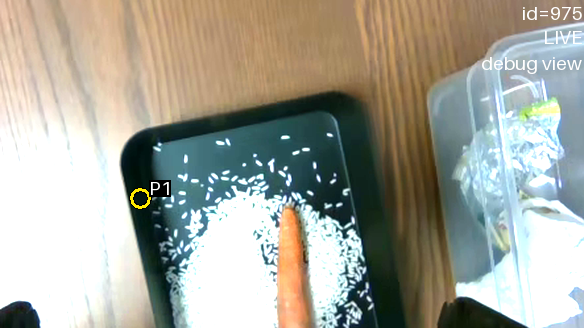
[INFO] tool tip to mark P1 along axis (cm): 23.1
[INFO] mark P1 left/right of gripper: left
